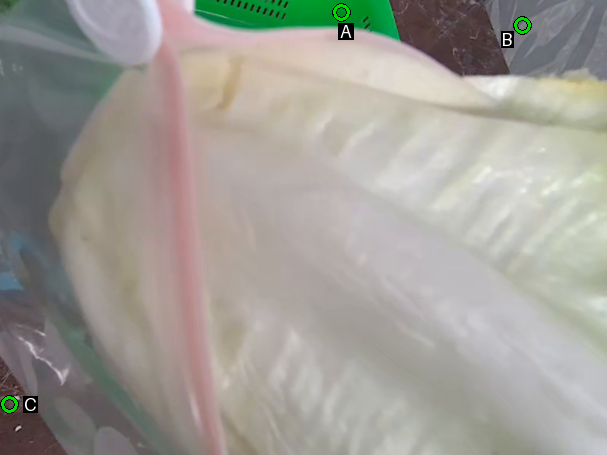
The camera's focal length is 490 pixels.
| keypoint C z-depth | 30cm |
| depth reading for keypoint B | 79cm |
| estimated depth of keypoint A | 49cm |
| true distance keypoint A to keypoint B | 44cm |
